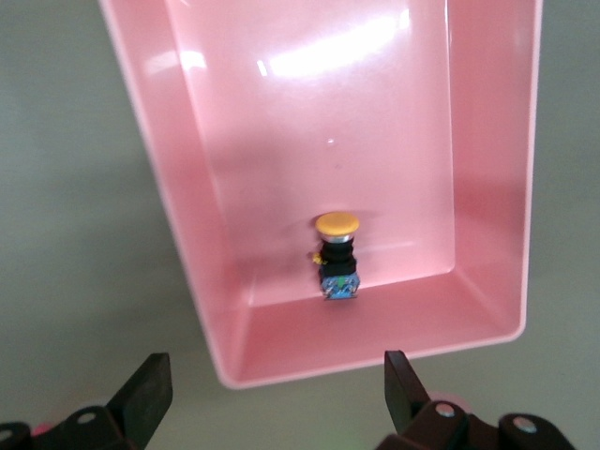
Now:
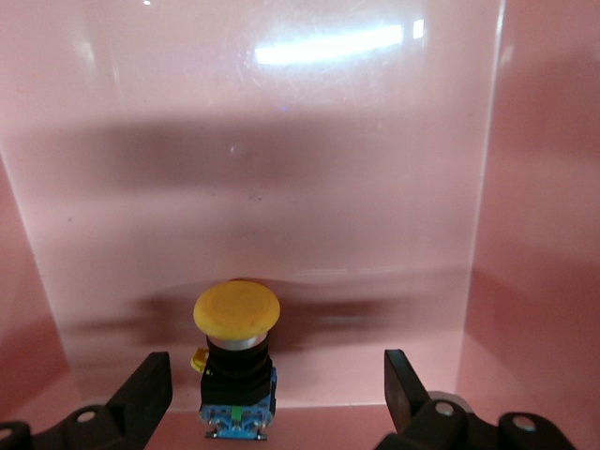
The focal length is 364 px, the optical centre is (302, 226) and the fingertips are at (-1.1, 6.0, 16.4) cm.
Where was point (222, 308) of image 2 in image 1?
[329, 222]
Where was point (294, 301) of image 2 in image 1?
[363, 221]
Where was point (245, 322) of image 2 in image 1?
[343, 226]
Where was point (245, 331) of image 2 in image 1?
[344, 230]
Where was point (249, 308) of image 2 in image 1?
[344, 220]
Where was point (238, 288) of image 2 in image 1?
[335, 214]
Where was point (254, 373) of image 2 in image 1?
[348, 257]
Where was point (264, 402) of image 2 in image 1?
[354, 274]
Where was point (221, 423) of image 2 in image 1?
[332, 290]
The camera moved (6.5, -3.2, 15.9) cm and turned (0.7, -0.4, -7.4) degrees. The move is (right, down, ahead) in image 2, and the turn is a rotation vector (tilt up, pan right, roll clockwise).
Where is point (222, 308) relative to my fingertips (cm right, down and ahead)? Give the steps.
Same point in image 1: (329, 222)
Lens distortion: small
With the camera's turn undone = (329, 222) rotated by (-0.7, 0.4, 7.4) degrees = (332, 230)
Shift in x = 332 - 222 = 110 px
Pixels from centre = 332 - 302 = 30 px
Depth = (focal length * move right - pixels from centre * move ahead) / shift = (364 * 6.5 - 30 * 15.9) / 110 = (2366 - 477) / 110 = 1889 / 110 = 17.2 cm
Right of the camera = (x - centre x) * depth / focal length = (222 - 302) * 17.2 / 364 = -3.8 cm
Down from the camera = (y - centre y) * depth / focal length = (308 - 226) * 17.2 / 364 = 3.9 cm
Offset = (right, down, depth) - fingertips = (-3.8, 3.9, 17.2) - (-1.1, 6.0, 16.4) = (-2.7, -2.1, 0.8) cm
Would the fingertips close on that exact spot? no
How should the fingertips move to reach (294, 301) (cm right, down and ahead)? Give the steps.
Same point in image 1: (363, 221)
Lens distortion: small
With the camera's turn undone = (363, 221) rotated by (-0.7, 0.4, 7.4) degrees = (365, 234)
Shift in x = 365 - 294 = 71 px
Pixels from centre = 365 - 302 = 63 px
Depth = (focal length * move right - pixels from centre * move ahead) / shift = (364 * 6.5 - 63 * 15.9) / 71 = (2366 - 1001.7) / 71 = 1364.3 / 71 = 19.2 cm
Right of the camera = (x - centre x) * depth / focal length = (294 - 302) * 19.2 / 364 = -0.4 cm
Down from the camera = (y - centre y) * depth / focal length = (301 - 226) * 19.2 / 364 = 4.0 cm
Offset = (right, down, depth) - fingertips = (-0.4, 4.0, 19.2) - (-1.1, 6.0, 16.4) = (0.7, -2.0, 2.8) cm
Would the fingertips close on that exact spot? no
